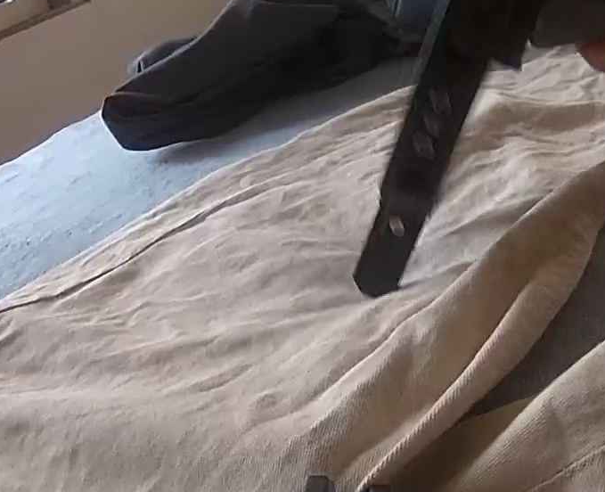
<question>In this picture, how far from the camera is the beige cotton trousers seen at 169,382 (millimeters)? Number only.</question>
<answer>233</answer>
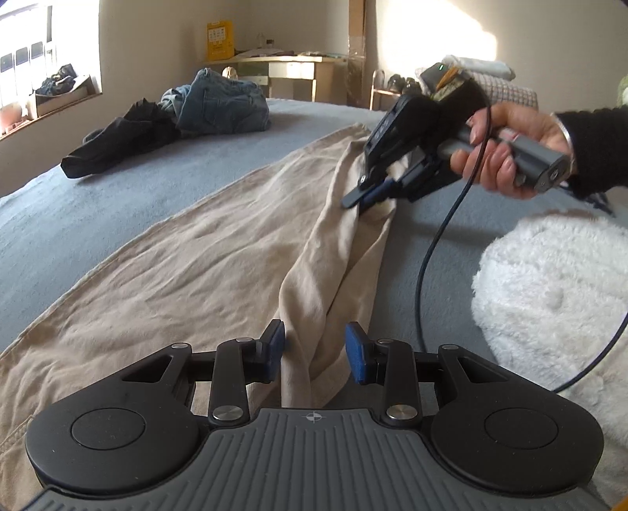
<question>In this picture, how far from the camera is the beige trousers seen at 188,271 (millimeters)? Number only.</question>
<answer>240</answer>
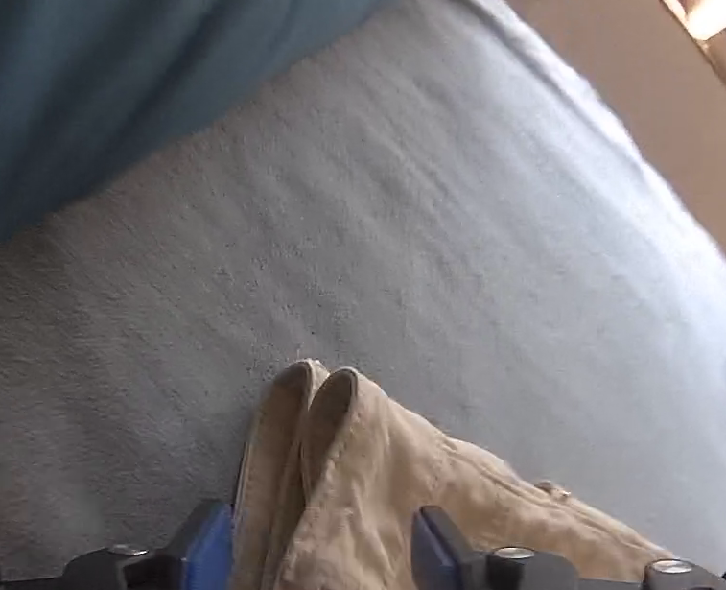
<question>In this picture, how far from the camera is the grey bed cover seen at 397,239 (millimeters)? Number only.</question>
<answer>336</answer>
